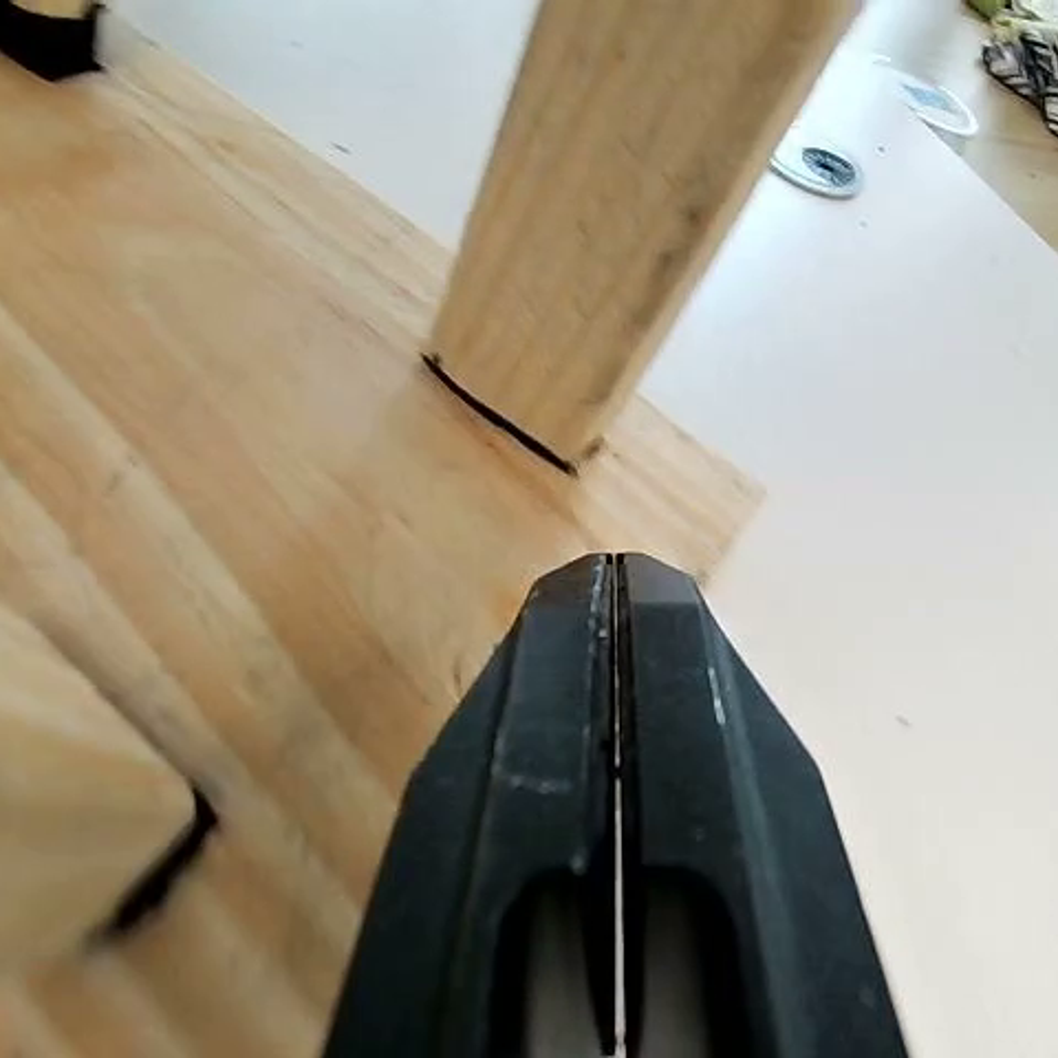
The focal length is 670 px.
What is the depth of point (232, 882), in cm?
9.3
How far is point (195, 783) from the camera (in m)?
0.10
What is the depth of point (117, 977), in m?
0.09
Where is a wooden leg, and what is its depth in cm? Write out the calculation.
Position in the image: (651, 109)
Edge pixels: (508, 113), (719, 237)
Size in the image = √((719 − 508)² + (237 − 113)²) = 245 px
Real size ≈ 4.3 cm
Depth = focal length × real size / size in the image = 670 × 4.3 / 245 = 11.8 cm
